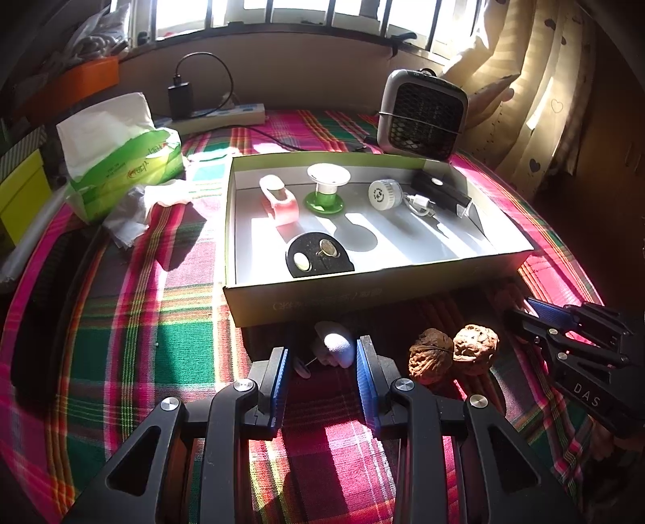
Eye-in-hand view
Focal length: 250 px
[INFO] deeper object, the surface at [186, 256] vs the surface at [261, 343]: The surface at [186, 256]
[INFO] deeper object, the surface at [337, 192] vs the surface at [425, 379]: The surface at [337, 192]
[INFO] deeper object, the surface at [190, 393] vs the surface at [472, 188]: The surface at [472, 188]
[INFO] range to the surface at [483, 349]: 0.106 m
